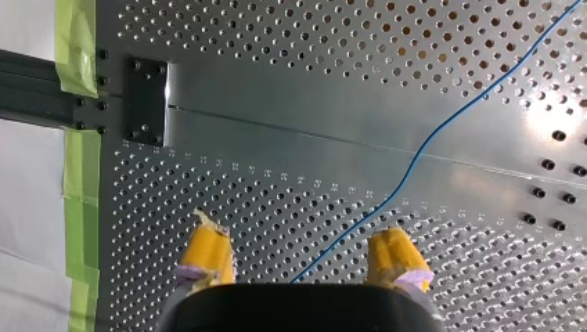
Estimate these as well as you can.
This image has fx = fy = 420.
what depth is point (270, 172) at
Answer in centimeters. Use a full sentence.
The distance between the lens and point (270, 172) is 48.3 centimeters.
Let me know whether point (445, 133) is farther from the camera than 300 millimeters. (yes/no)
yes
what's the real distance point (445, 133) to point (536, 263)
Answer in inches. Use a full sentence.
The segment joining point (445, 133) and point (536, 263) has a length of 6.9 inches.
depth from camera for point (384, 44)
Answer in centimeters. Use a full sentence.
From where the picture was taken, point (384, 44) is about 42.2 centimeters away.
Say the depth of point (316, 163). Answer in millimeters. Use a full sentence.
Point (316, 163) lies at roughly 469 millimeters from the camera.
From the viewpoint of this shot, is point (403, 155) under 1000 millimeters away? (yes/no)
yes
